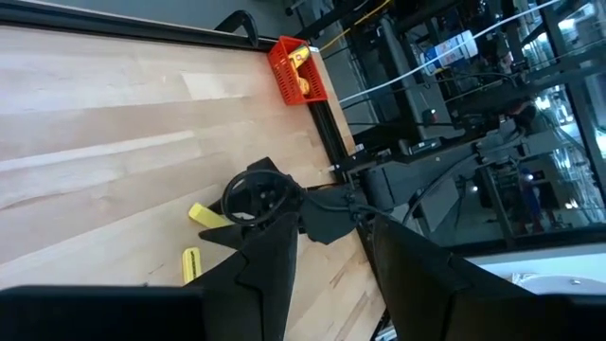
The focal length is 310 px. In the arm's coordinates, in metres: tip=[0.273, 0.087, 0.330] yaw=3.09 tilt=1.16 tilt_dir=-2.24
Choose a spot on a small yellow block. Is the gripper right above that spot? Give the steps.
Small yellow block: at (201, 213)
Going straight down, the gripper lands at: (31, 296)
Gap right in the picture ≈ 0.159 m
Gap up in the picture ≈ 0.130 m
Picture right, in the arm's axes = (cos(yaw), sin(yaw)) = (cos(3.09), sin(3.09)) = (-0.999, 0.052)
Picture up, in the arm's axes = (-sin(yaw), cos(yaw)) = (-0.052, -0.999)
Move = gap right * picture right + gap up * picture up = 0.159 * (-0.999, 0.052) + 0.130 * (-0.052, -0.999) = (-0.166, -0.122) m
New position = tip + move = (0.273, 0.087) + (-0.166, -0.122) = (0.107, -0.035) m
Distance to move = sqrt((-0.166)^2 + (-0.122)^2) = 0.206 m
Lined up (within 0.02 m)? 0.206 >= 0.02, so no
